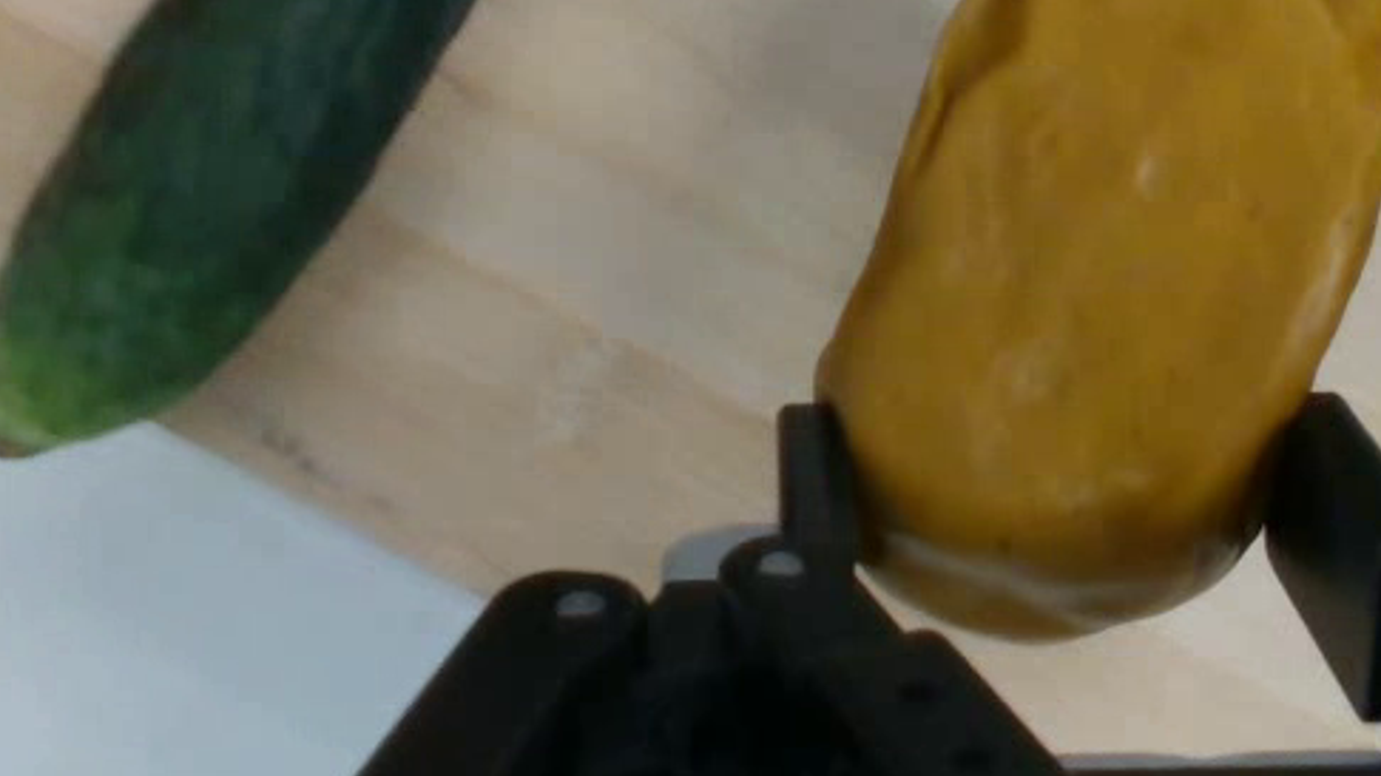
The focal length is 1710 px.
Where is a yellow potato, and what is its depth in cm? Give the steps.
Position in the image: (1120, 243)
Endpoints: (896, 173), (1330, 335)
Span in pixels = √((1330 − 896)² + (335 − 173)²) = 463 px
True span ≈ 4.7 cm
Distance from the camera = focal length × true span / span in pixels = 1710 × 4.7 / 463 = 17.4 cm
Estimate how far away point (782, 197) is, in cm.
28.2
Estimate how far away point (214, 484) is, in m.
0.271
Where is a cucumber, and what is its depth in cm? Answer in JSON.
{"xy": [245, 115], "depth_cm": 23.8}
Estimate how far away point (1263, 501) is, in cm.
18.2
